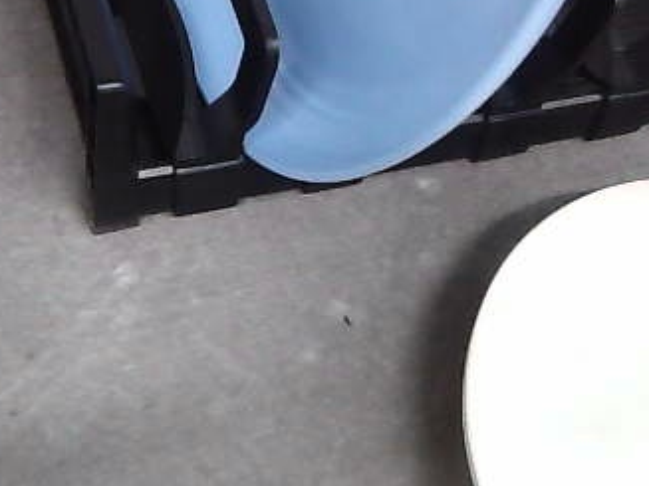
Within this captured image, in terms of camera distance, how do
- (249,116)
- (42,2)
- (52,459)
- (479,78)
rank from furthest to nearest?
(42,2), (249,116), (52,459), (479,78)

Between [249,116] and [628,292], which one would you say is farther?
[628,292]

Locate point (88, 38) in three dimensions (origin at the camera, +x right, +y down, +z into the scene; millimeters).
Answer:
(-67, -58, 260)

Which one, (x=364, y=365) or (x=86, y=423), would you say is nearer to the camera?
(x=86, y=423)

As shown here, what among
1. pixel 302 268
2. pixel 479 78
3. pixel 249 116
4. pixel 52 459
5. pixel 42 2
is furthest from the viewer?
pixel 42 2

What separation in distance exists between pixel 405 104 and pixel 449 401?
10.9 centimetres

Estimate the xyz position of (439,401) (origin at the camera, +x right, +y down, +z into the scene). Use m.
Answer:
(0.041, 0.057, 0.320)

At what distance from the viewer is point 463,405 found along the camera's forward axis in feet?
0.97

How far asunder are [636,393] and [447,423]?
73 mm

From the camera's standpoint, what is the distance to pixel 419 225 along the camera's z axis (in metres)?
0.35

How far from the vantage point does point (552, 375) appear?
1.075ft

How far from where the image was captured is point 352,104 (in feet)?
1.02

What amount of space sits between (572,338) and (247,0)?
16.8 cm

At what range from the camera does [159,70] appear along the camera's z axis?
331 millimetres

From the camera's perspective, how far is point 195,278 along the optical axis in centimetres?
31.9

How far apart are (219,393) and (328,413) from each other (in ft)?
0.13

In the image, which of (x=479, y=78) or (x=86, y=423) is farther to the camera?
(x=86, y=423)

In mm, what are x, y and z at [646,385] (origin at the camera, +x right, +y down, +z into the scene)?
(118, 53, 335)

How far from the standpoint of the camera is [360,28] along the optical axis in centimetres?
31.4

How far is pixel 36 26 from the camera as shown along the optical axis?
0.35 meters

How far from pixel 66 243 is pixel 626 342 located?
0.685ft

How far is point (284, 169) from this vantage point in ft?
0.99

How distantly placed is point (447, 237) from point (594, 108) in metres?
0.08
